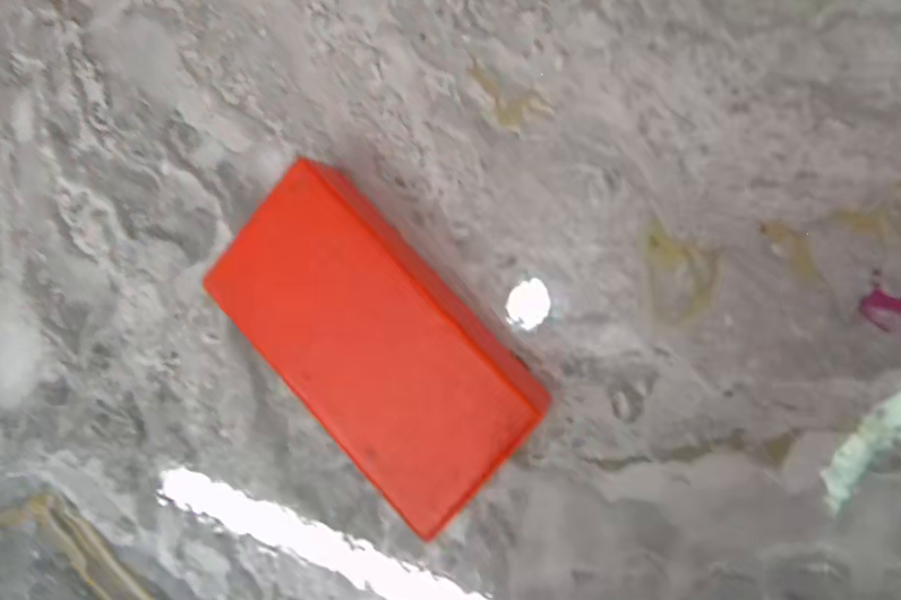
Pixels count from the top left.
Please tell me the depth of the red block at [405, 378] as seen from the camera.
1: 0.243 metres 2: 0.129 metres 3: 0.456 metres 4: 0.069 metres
2
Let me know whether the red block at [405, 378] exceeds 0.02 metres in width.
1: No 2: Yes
2
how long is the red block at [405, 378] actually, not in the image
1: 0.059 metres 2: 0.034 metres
1
